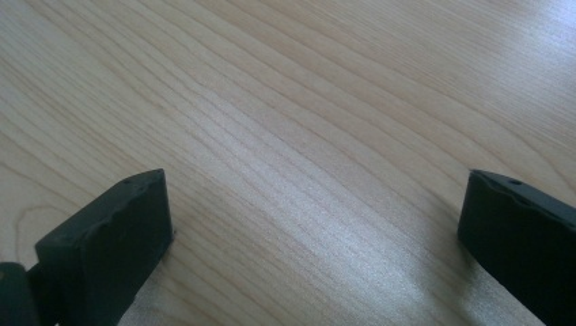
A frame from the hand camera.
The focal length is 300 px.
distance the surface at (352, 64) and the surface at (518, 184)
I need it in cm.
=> 7.9
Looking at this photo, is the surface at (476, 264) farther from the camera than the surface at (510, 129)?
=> No
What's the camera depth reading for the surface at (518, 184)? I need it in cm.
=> 7.2
